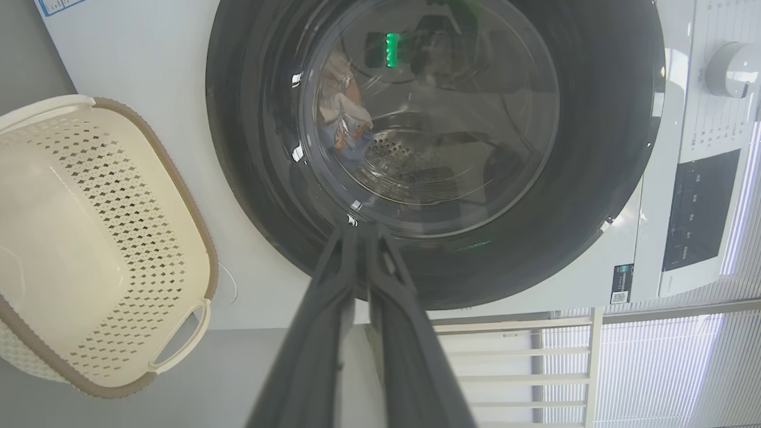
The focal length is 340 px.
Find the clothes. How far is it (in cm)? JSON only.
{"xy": [343, 116], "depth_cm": 49.4}
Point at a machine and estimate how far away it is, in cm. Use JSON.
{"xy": [155, 67], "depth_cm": 44.3}
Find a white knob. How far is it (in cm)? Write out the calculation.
Pixel: (732, 70)
Edge pixels: (730, 97), (738, 42)
Apparent size = sqrt((738 - 730)**2 + (97 - 42)**2) = 56 px
Physical size ~ 6.5 cm
Distance = focal length * physical size / apparent size = 340 * 6.5 / 56 = 39.5 cm
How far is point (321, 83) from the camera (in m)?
0.445
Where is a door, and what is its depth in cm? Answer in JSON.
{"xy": [586, 137], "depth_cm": 38.0}
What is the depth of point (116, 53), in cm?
44.3
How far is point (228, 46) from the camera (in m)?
0.402
